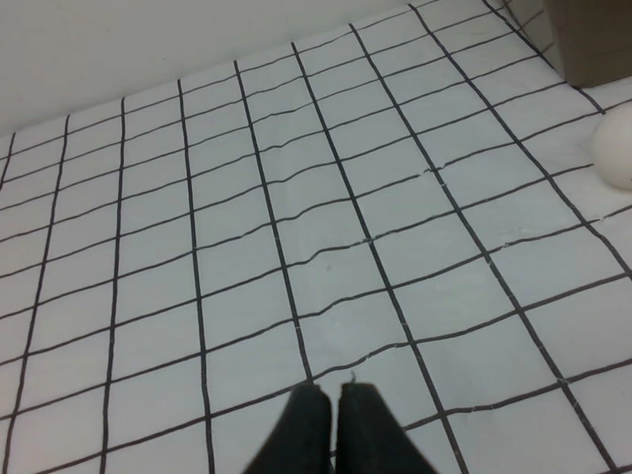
The straight-line distance between the surface at (370,77) and the surface at (581,235) is 8.6 in.
The surface at (398,390) has a depth from the camera of 11.4 in.
In the real scene, the surface at (569,28) and the surface at (398,390) are separated by 8.9 in, point to point.
